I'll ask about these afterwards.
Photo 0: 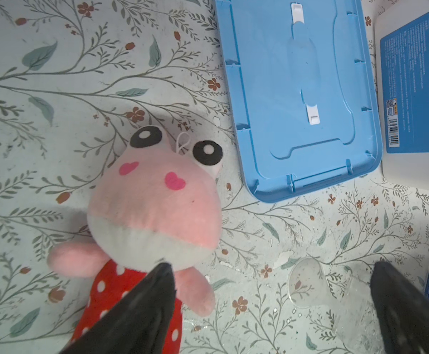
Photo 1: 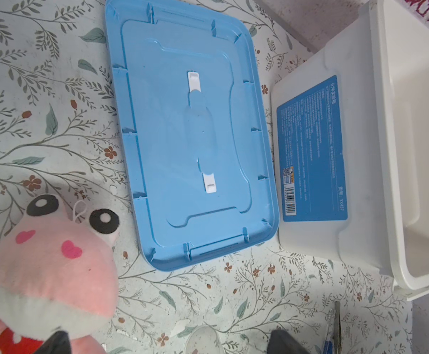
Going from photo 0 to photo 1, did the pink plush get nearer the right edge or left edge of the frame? left edge
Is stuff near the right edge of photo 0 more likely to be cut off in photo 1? no
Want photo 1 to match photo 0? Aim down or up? down
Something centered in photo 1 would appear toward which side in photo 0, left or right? right
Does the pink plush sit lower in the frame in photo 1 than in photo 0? yes
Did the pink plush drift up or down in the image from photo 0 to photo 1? down
